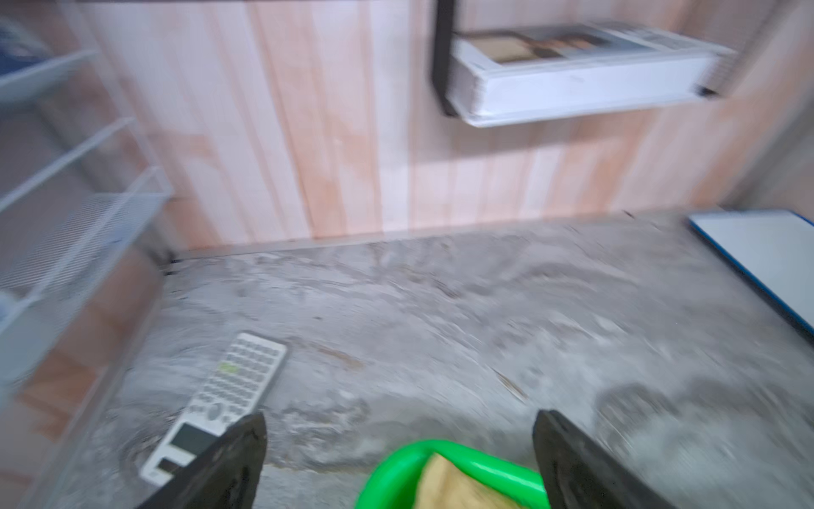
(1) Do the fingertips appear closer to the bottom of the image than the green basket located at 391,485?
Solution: No.
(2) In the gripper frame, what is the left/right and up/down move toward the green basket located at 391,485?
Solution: Left 0.006 metres, then down 0.153 metres.
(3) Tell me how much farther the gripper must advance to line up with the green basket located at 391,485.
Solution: Approximately 0.059 metres.
